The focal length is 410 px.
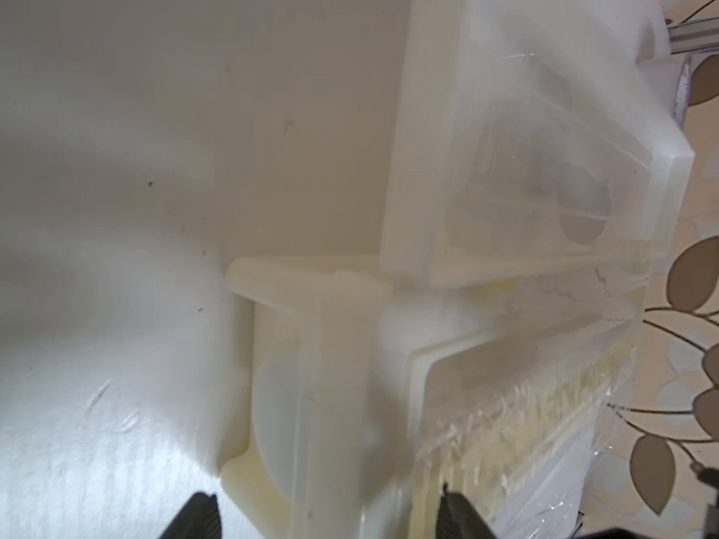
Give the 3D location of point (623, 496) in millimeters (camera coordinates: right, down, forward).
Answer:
(421, 343, 683)

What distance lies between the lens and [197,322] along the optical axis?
13.9 centimetres

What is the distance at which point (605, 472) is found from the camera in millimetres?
700

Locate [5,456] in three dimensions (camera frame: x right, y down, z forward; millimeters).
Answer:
(-96, 47, 103)

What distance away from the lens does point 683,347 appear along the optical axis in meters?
0.651

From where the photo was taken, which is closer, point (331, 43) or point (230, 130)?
point (230, 130)

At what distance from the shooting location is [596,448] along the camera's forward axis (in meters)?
0.711

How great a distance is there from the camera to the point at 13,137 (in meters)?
0.095

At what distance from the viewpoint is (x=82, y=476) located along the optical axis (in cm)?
11.8

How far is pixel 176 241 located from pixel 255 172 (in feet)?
0.121

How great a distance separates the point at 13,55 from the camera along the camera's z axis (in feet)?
0.306

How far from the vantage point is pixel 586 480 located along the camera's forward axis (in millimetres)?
719

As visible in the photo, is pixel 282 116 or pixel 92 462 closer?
pixel 92 462

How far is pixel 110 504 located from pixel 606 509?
807mm

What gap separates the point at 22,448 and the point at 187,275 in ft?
0.208

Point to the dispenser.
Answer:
(329,392)

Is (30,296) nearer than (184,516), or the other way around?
(184,516)

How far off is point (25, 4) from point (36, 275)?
0.062 meters
